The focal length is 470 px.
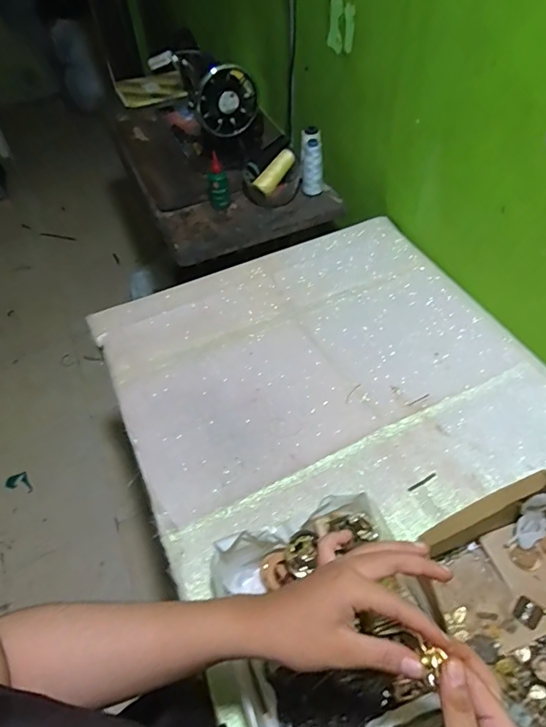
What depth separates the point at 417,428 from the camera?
659mm

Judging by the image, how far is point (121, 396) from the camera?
72.2 cm

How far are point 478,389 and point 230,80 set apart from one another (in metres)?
0.745

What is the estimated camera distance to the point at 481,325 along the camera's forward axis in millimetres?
760

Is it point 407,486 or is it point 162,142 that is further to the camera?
point 162,142

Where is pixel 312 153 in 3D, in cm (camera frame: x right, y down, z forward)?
(8.1, -42.7, 96.1)

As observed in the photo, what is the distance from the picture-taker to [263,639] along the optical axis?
0.316m

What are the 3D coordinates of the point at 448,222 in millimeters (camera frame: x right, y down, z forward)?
(292, -234, 785)

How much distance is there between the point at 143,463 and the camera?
0.639 meters

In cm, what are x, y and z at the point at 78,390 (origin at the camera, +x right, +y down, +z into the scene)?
(-67.7, 9.3, 164.4)

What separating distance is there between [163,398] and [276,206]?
0.510 metres

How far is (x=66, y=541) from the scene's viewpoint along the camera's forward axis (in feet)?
4.410

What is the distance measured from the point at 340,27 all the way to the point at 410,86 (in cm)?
19.8

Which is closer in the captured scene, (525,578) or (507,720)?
(507,720)

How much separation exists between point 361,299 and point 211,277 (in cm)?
27.5

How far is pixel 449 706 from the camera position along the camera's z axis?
0.949 ft

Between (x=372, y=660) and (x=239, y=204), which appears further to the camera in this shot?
(x=239, y=204)

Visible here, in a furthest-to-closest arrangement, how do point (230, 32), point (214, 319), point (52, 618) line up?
point (230, 32) → point (214, 319) → point (52, 618)

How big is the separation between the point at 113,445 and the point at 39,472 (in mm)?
226

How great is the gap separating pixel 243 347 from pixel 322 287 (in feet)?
0.619

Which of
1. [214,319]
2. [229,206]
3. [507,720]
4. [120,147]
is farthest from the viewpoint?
[120,147]

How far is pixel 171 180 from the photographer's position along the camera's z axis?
3.494 feet

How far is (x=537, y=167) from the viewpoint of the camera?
603 millimetres
